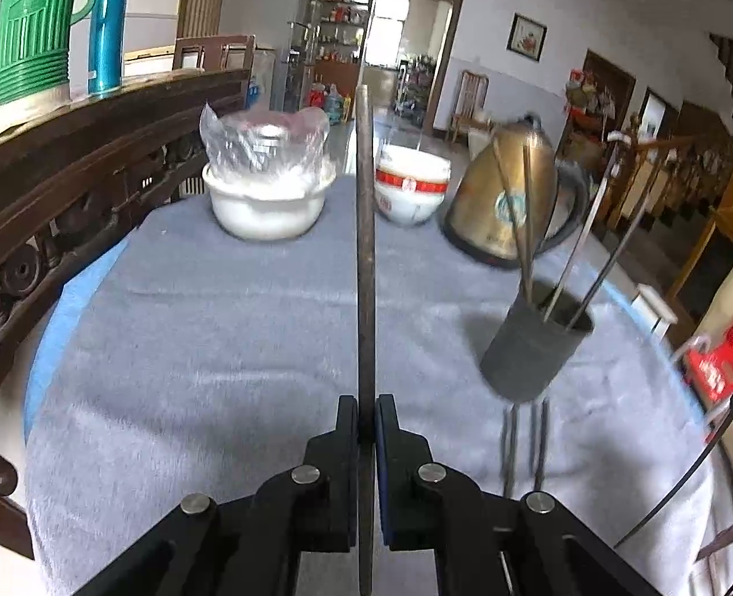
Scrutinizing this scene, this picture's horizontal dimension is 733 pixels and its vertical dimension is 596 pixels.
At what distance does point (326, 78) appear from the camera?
12.187ft

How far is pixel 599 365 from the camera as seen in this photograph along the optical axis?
1.253 feet

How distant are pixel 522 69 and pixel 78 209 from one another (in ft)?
16.37

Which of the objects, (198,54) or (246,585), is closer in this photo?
(246,585)

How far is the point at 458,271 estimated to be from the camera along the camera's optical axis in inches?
19.06

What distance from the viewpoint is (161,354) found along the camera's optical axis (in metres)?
0.28

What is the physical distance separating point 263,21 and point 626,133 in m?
3.11

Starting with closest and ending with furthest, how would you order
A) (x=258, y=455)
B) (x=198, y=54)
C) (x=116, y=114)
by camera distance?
1. (x=258, y=455)
2. (x=116, y=114)
3. (x=198, y=54)

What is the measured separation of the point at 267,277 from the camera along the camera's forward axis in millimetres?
394

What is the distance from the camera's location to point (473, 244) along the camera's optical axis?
50.5cm

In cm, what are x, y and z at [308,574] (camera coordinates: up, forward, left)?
(-17.5, 17.1, 3.7)

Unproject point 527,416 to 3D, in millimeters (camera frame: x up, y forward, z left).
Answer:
(-113, 303, -157)

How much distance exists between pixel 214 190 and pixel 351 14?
454.8 cm

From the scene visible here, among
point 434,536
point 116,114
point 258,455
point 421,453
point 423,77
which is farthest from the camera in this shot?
point 423,77

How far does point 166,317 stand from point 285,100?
2.77 m

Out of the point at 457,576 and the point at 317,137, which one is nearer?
the point at 457,576

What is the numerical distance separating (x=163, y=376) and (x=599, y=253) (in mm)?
3017

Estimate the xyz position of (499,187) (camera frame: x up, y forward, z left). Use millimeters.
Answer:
(157, 454, -187)

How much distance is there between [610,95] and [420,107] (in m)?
2.90

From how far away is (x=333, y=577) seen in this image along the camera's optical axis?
0.17 m

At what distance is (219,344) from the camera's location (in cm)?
30.5

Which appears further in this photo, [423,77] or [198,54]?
[423,77]

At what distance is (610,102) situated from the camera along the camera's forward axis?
3.63 m
